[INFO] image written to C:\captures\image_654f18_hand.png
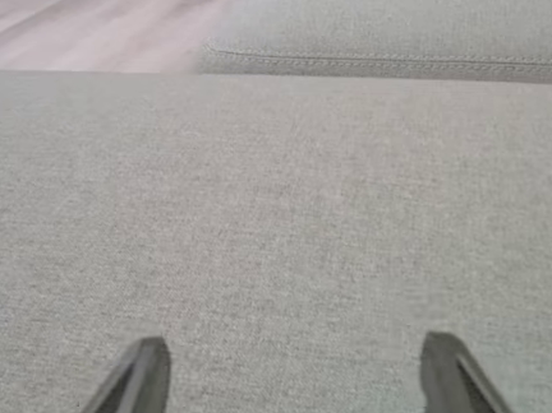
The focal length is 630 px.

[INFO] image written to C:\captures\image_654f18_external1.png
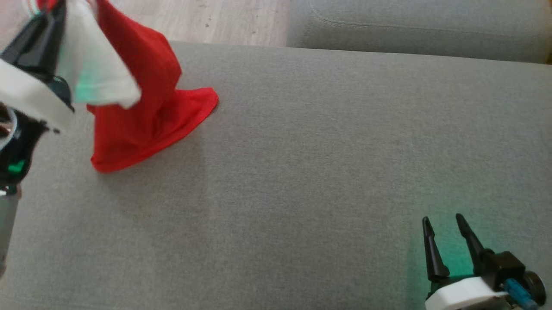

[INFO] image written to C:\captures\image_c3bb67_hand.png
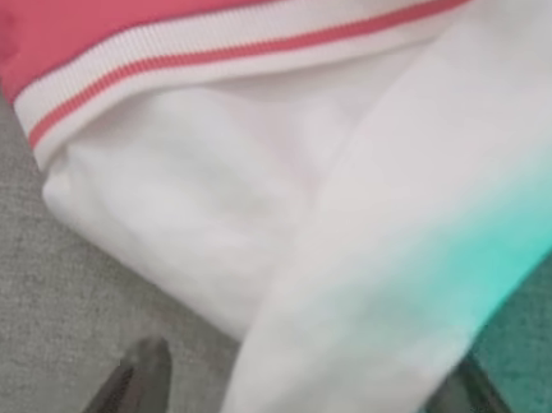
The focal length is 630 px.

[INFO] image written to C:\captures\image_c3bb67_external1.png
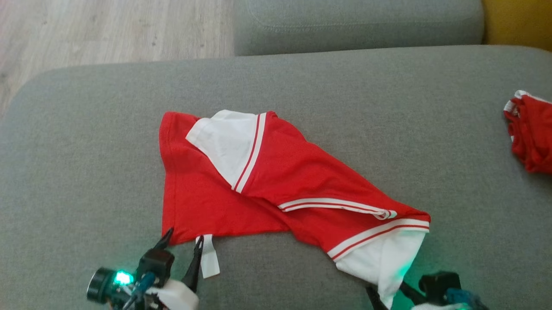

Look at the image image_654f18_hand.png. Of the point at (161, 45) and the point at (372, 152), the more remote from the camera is the point at (161, 45).
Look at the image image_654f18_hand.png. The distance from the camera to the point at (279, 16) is 24.1 inches.
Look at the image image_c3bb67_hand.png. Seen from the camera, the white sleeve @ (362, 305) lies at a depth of 3.5 inches.
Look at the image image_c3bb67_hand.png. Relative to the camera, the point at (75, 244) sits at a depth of 5.5 inches.
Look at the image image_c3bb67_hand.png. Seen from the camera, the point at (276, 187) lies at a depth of 4.5 inches.
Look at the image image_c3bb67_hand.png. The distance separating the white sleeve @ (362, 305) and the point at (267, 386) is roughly 0.7 inches.
